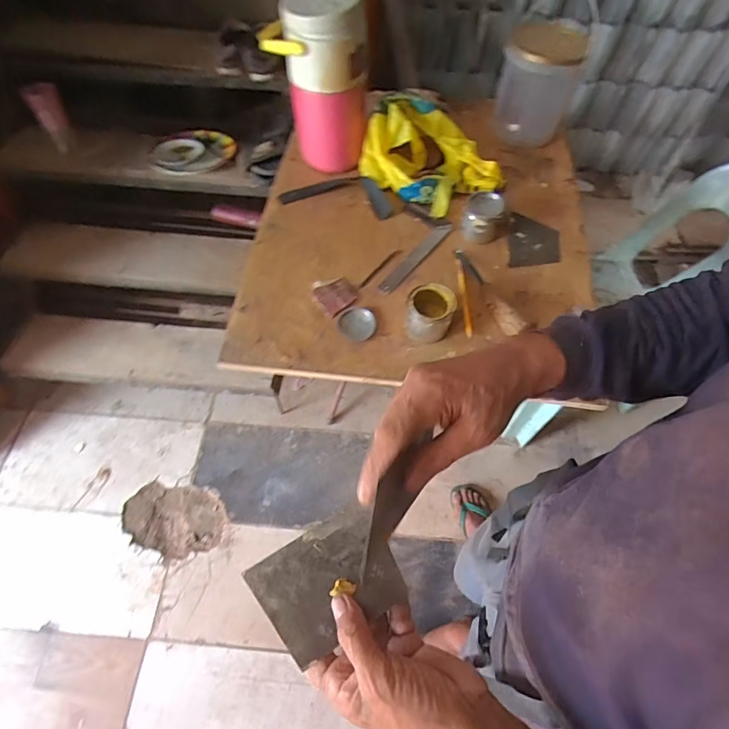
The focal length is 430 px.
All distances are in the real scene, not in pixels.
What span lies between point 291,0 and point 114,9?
122.4 cm

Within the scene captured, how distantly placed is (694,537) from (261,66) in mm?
1266

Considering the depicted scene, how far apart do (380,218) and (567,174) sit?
403 millimetres

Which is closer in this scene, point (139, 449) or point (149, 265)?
point (149, 265)

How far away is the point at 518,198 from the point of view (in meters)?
0.88

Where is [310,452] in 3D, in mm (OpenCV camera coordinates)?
(-173, 280, 1389)

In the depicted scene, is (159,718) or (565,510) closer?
(565,510)

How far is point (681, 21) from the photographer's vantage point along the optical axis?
1469mm

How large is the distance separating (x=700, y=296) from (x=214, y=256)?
115.6 centimetres

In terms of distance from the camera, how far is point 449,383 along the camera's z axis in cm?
32.0

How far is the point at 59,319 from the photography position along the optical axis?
1364 millimetres

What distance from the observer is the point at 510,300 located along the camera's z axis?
2.434ft

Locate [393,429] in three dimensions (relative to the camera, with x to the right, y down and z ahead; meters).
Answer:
(0.020, 0.046, 0.308)

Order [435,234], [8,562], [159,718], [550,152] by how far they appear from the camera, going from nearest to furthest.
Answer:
[435,234] < [550,152] < [159,718] < [8,562]

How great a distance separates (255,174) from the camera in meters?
1.09

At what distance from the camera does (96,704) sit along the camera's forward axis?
1.08m

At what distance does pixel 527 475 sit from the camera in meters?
1.37

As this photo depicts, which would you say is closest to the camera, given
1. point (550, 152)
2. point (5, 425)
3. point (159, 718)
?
point (550, 152)

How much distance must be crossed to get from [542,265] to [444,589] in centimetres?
91.7

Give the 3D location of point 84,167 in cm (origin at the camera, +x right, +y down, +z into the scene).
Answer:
(-78.1, -55.2, 120.9)

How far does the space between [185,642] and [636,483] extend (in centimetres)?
124.3

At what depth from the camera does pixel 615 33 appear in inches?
57.35
